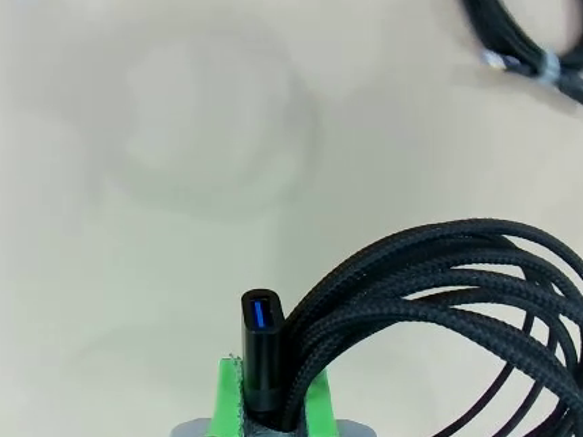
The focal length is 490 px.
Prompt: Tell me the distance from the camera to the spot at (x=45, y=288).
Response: 11.7 in

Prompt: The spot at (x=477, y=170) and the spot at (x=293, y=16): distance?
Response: 5.9 in

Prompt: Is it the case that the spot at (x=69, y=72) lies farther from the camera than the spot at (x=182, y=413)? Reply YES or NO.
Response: NO

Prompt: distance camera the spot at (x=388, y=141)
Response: 11.7 in

